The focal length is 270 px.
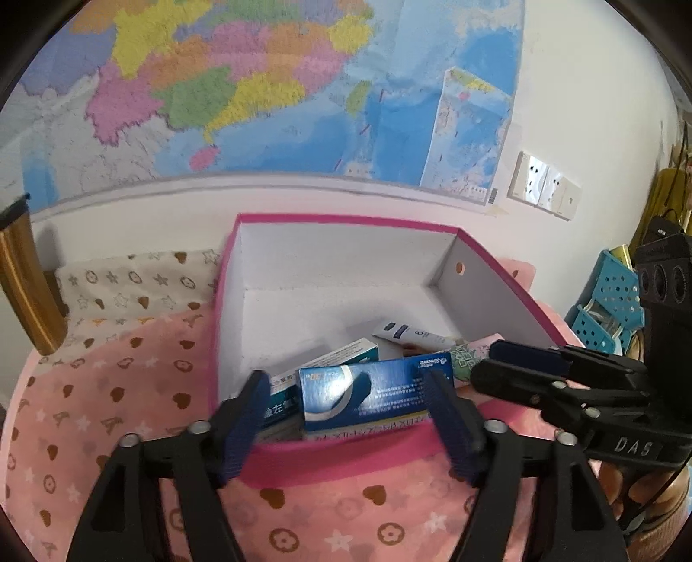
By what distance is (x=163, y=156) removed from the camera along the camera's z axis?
220 mm

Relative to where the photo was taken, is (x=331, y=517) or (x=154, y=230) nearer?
(x=331, y=517)

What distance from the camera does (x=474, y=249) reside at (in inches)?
12.58

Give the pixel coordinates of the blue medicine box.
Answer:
(375, 391)

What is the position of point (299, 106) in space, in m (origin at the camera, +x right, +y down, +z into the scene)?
(-0.053, -0.219, 0.231)

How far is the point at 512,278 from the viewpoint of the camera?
263 millimetres

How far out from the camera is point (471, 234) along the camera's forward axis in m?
0.402

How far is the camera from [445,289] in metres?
0.386

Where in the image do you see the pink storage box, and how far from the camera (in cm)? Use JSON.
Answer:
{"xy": [346, 458], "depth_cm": 13.1}

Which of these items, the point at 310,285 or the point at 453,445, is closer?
the point at 453,445

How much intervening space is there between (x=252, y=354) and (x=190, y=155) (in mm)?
238

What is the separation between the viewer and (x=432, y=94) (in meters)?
0.246

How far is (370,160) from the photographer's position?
0.958 feet

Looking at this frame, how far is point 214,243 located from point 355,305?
0.201 metres

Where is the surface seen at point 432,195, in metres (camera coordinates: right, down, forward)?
(0.121, -0.155, 0.342)

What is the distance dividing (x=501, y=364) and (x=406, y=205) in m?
0.283

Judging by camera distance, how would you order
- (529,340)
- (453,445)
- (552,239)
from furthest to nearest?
(552,239)
(529,340)
(453,445)

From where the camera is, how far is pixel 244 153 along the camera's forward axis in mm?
251

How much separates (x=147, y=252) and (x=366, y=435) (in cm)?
35.5
